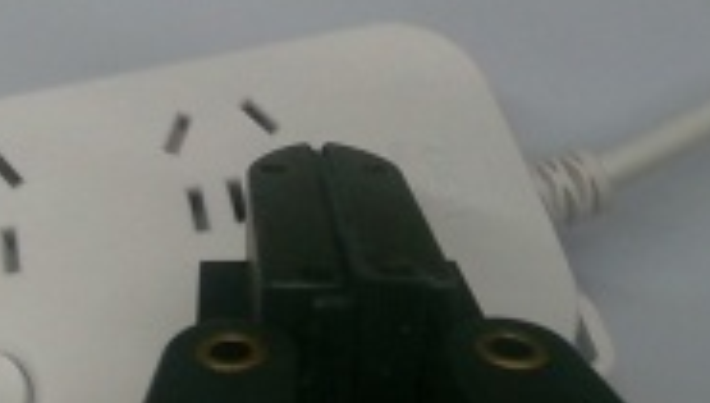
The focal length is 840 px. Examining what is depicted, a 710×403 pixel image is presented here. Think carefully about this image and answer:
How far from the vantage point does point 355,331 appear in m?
0.07

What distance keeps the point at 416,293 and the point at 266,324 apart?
0.52 inches

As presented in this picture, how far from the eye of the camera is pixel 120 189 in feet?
0.42

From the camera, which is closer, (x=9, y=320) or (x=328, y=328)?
(x=328, y=328)

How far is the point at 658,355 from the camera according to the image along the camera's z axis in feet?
0.54

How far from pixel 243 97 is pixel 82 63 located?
2.23 inches

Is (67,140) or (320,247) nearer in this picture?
(320,247)

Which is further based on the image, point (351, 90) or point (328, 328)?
point (351, 90)

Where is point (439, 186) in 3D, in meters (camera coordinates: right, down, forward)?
(0.013, -0.003, 0.137)

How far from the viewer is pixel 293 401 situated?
65 millimetres

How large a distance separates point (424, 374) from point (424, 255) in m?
0.01

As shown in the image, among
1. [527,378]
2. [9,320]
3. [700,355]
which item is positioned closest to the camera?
[527,378]

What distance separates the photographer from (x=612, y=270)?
17.0 centimetres

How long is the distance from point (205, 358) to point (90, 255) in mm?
61

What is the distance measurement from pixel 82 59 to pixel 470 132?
89mm

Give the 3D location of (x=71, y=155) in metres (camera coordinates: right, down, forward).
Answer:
(-0.046, -0.007, 0.131)

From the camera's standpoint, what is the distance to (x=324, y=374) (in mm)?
75

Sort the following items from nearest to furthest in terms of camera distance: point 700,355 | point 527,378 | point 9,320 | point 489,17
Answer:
point 527,378 < point 9,320 < point 700,355 < point 489,17

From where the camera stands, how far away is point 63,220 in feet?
0.41

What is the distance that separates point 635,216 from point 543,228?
0.05 metres

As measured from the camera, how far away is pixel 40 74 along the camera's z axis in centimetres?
17.4

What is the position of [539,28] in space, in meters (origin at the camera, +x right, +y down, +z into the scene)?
(0.041, -0.039, 0.195)

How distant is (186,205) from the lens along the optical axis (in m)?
0.13
